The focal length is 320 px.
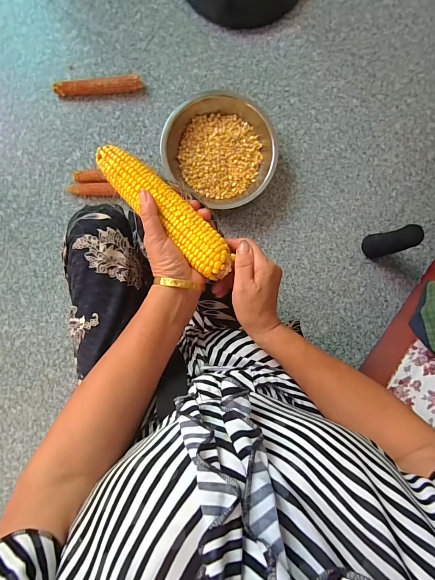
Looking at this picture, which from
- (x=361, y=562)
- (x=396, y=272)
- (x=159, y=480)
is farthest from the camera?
(x=396, y=272)

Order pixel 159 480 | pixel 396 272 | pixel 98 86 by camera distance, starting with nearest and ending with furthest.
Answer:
pixel 159 480
pixel 98 86
pixel 396 272

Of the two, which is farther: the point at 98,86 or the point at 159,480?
the point at 98,86

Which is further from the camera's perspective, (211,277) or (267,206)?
(267,206)

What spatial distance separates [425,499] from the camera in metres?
0.209

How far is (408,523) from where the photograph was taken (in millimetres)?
179

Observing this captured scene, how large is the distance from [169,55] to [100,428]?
938 millimetres

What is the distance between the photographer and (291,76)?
873 mm

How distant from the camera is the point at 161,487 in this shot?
0.651ft

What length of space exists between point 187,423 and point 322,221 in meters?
0.783

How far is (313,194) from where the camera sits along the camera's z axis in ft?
2.891

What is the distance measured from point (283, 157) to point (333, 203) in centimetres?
18.6

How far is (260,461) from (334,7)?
115.1 cm

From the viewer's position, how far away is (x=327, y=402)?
0.350 metres

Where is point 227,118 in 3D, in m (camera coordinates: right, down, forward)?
(0.026, -0.447, 0.839)

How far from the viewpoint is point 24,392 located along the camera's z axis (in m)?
0.833

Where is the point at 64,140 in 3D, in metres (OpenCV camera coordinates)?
(-0.399, -0.389, 0.841)

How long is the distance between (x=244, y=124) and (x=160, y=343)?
71.3cm

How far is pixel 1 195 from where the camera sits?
0.833 meters

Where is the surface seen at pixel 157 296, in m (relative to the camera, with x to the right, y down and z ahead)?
(-0.065, 0.007, 0.350)

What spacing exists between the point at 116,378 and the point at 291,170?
30.03 inches

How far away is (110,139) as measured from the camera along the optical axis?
0.850 meters

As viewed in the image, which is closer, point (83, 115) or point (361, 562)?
point (361, 562)
